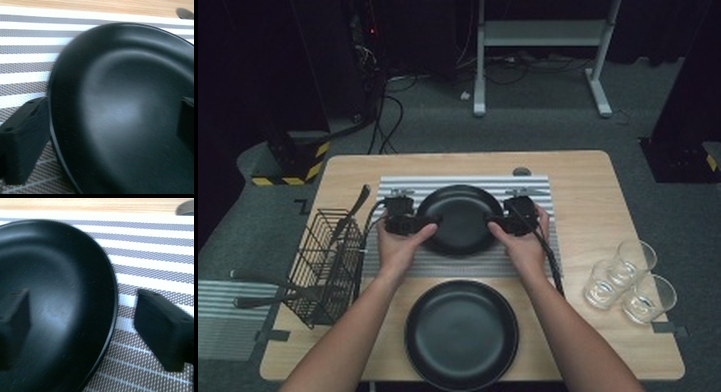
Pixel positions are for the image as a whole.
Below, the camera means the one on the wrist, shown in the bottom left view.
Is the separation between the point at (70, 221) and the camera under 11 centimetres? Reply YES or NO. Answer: NO
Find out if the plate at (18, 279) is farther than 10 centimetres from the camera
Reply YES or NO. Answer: YES
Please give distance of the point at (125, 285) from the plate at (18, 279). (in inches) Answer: 4.2
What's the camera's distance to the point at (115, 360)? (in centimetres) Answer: 13.4
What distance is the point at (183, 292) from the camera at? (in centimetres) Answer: 16.2
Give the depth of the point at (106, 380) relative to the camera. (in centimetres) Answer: 12.7
